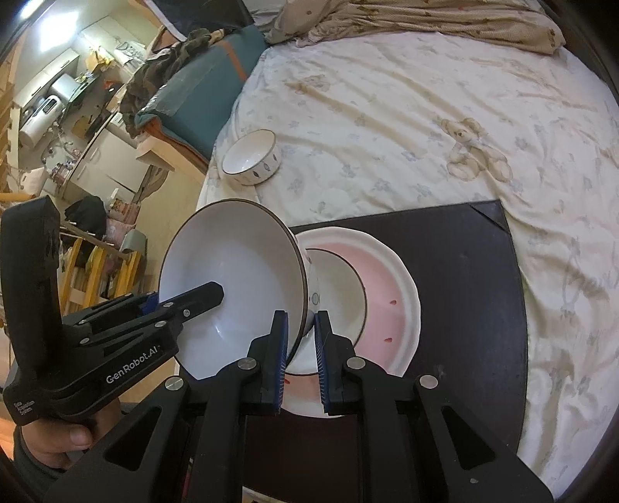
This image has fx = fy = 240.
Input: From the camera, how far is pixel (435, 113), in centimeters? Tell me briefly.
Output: Somewhere near 30 cm.
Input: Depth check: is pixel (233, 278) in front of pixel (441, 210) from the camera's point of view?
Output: yes
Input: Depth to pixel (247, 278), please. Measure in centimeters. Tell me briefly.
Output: Roughly 16 cm from the viewpoint.
